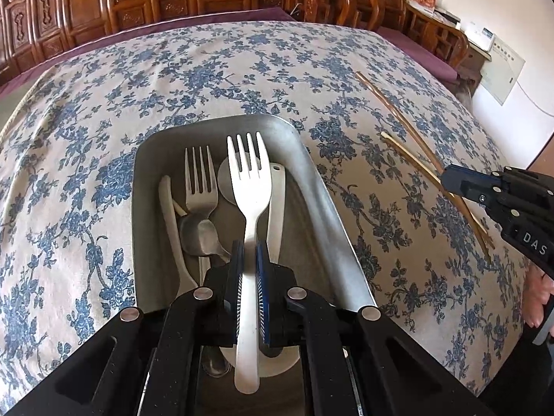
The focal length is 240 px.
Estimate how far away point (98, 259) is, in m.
0.165
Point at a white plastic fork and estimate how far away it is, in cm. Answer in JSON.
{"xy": [251, 185], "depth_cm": 15.1}
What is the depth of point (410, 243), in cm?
18.0
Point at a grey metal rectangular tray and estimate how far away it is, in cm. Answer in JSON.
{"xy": [315, 248], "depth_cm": 17.7}
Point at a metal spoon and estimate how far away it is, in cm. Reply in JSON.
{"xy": [197, 231], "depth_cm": 17.5}
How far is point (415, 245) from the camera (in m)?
0.179
